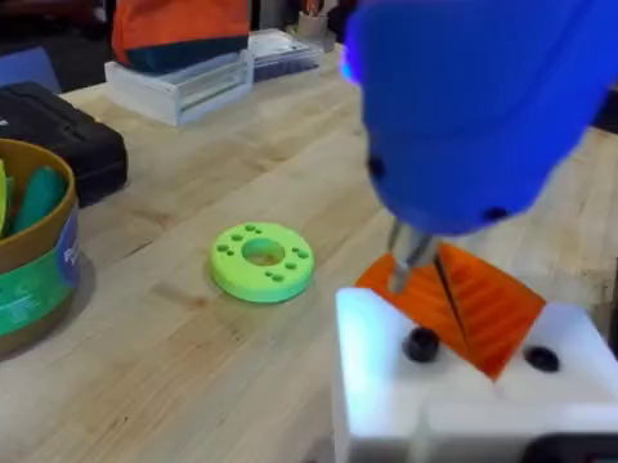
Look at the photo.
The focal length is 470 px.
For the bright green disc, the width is 9 cm.
